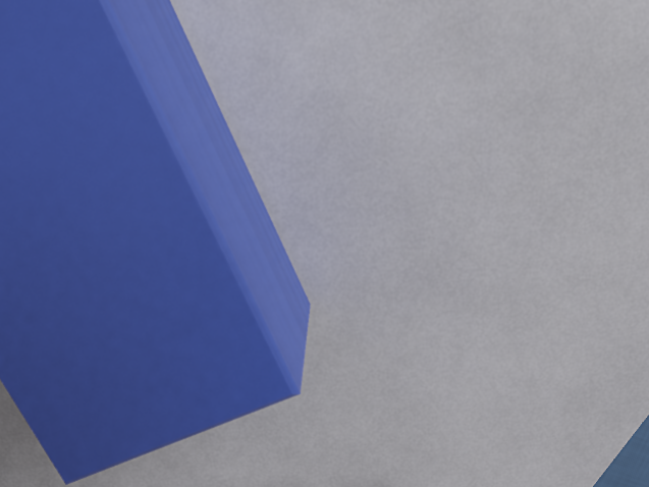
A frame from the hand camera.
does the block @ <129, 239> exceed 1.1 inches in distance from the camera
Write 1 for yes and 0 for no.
1
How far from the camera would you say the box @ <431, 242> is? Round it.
The camera sees the box @ <431, 242> at a depth of 4 inches.
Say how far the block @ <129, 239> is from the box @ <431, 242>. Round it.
A string stretched from the block @ <129, 239> to the box @ <431, 242> would measure 2 inches.
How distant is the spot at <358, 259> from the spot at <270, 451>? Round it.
distance from the spot at <270, 451> to the spot at <358, 259> is roughly 2 inches
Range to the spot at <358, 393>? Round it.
The spot at <358, 393> appears at a camera distance of 4 inches.
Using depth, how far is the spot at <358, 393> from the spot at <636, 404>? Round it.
distance from the spot at <358, 393> to the spot at <636, 404> is roughly 2 inches
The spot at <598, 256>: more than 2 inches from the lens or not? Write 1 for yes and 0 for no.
1
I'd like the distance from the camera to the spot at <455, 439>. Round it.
From where the picture was taken, the spot at <455, 439> is about 4 inches away.
